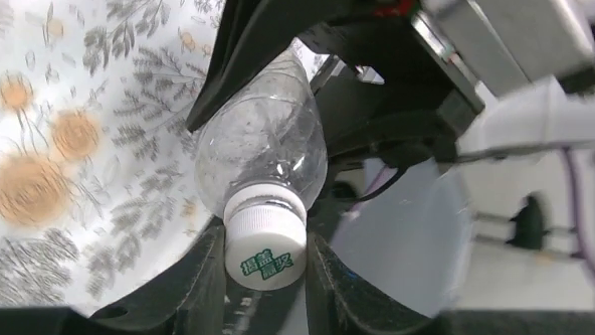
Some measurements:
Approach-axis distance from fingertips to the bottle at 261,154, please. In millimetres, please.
31
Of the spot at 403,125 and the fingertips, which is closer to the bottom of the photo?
the fingertips
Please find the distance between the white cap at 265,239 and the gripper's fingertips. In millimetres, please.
21
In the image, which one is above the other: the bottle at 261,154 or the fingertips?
the bottle at 261,154
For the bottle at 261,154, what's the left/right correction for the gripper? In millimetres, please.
left: 2
